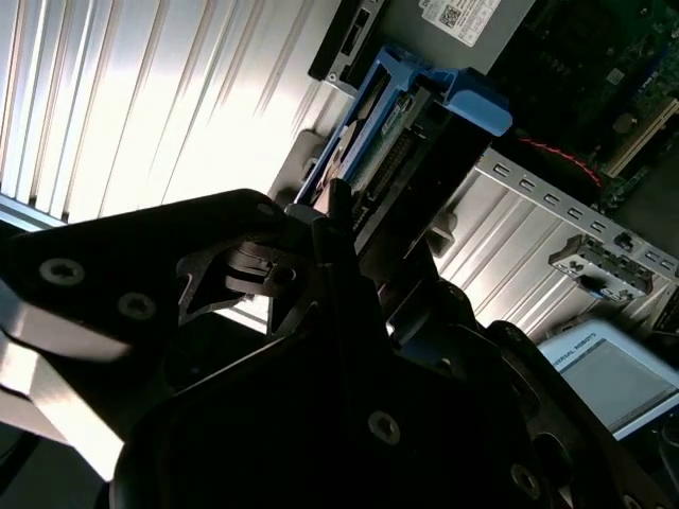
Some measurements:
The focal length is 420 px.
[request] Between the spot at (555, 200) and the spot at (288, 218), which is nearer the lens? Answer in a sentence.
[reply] Of the spot at (288, 218) and the spot at (555, 200), nearest the camera position is the spot at (288, 218).
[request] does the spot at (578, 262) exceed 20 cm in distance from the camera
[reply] yes
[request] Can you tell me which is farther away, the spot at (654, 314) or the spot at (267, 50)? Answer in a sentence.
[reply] Out of the spot at (654, 314) and the spot at (267, 50), the one further from the camera is the spot at (654, 314).
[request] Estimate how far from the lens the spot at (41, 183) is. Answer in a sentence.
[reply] The distance between the camera and the spot at (41, 183) comes out to 48.7 cm.
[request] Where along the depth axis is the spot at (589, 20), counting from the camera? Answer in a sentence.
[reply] From where the picture was taken, the spot at (589, 20) is about 37.1 cm away.
